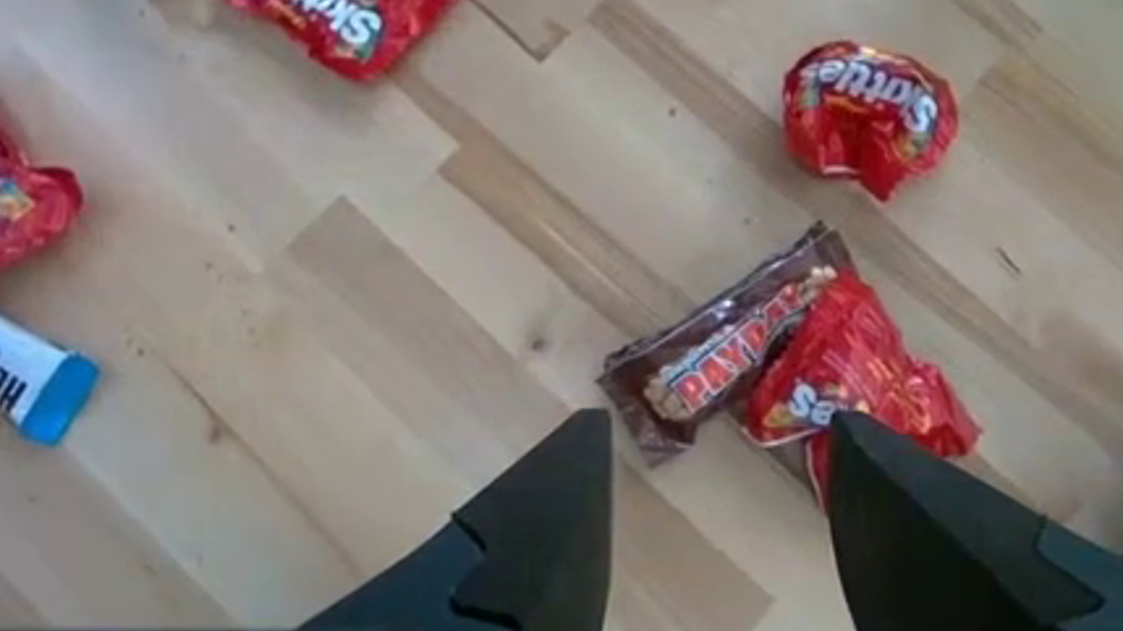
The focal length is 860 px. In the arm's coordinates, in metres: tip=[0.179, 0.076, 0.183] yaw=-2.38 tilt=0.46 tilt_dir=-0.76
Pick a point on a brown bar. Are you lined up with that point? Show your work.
Brown bar: at (729, 346)
Spot straight below the gripper: (703, 419)
Error right in the image ≈ 0.009 m
Error up in the image ≈ 0.024 m
Image right, in the arm's axes = (cos(yaw), sin(yaw)) = (cos(-2.38), sin(-2.38)) = (-0.724, -0.690)
Image up, in the arm's axes = (-sin(yaw), cos(yaw)) = (0.690, -0.724)
Move = error right × image right + error up × image up = 0.009 × (-0.724, -0.690) + 0.024 × (0.690, -0.724) = (0.010, -0.024) m
Target = tip + move = (0.179, 0.076) + (0.010, -0.024) = (0.189, 0.052) m
Distance to move = √(0.010² + (-0.024)²) = 0.026 m
Lined up (within 0.02 m)? 0.026 ≥ 0.02, so no
